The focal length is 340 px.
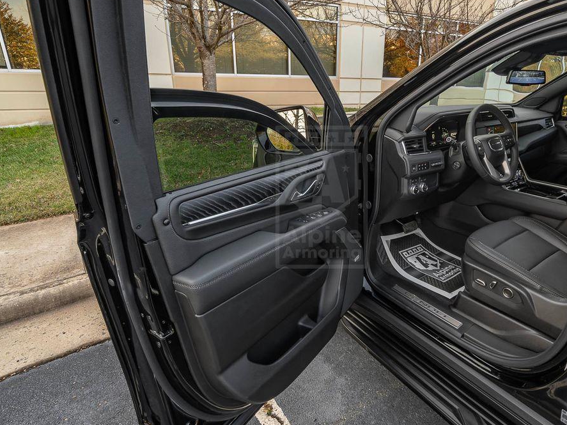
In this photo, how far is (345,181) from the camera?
72.1 inches

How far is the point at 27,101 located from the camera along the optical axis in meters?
6.75

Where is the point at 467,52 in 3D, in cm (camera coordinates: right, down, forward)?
(83, -71, 141)

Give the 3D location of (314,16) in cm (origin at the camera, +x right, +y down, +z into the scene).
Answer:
(63, -376, 633)

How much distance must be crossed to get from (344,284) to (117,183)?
1.17 m

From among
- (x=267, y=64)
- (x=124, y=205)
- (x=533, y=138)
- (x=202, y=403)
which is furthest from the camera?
(x=267, y=64)

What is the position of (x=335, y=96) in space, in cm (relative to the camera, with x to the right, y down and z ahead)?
(27, -58, 164)

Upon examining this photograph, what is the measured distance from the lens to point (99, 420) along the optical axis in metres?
1.92

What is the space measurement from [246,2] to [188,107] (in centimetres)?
42

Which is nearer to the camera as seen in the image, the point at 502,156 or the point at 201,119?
the point at 201,119

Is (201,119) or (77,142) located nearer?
(77,142)

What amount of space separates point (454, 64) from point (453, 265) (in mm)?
1486

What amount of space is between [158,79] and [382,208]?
5.06ft

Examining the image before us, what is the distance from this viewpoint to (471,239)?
1.84m

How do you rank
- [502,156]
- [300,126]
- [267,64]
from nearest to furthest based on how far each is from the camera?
[300,126]
[502,156]
[267,64]

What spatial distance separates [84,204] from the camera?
1103 mm

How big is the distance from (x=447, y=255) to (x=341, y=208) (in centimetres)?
126

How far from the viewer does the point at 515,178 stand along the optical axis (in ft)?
8.50

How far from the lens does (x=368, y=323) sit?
1.95m

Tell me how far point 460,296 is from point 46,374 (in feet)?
8.09

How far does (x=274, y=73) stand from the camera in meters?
3.45

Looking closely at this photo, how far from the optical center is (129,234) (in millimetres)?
1083

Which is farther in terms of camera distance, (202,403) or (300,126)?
(300,126)
